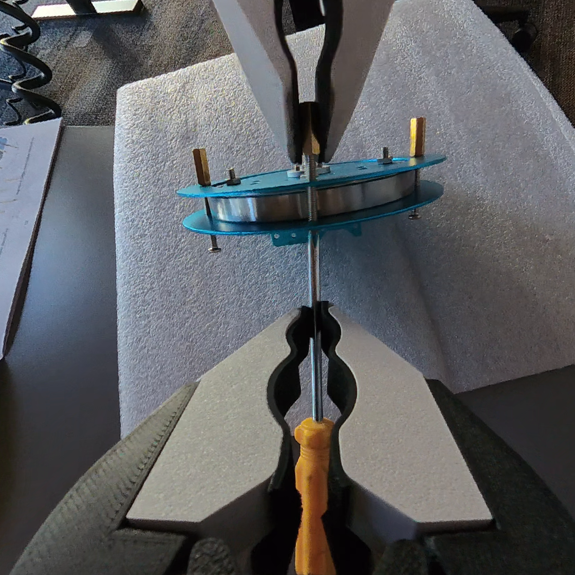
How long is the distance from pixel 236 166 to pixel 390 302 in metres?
0.14

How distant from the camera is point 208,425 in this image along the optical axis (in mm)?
81

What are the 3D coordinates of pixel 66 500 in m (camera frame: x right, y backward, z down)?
(-0.040, -0.066, 0.039)

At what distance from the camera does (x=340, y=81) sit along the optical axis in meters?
0.12

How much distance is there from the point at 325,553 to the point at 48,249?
0.27 metres

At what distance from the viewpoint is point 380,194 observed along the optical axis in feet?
0.45

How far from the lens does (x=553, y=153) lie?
21.1 centimetres

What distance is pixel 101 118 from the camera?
1.61m

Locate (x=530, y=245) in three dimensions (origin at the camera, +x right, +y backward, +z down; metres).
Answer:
(0.125, -0.190, -0.020)

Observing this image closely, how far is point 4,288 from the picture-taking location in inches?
11.06

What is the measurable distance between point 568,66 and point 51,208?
4.601 ft

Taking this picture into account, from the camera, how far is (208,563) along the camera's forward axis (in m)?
0.05

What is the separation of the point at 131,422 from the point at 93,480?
150mm

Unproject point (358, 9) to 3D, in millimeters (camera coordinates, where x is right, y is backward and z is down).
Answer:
(21, -117, -75)

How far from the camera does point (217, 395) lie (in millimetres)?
90

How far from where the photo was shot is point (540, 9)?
1260 millimetres
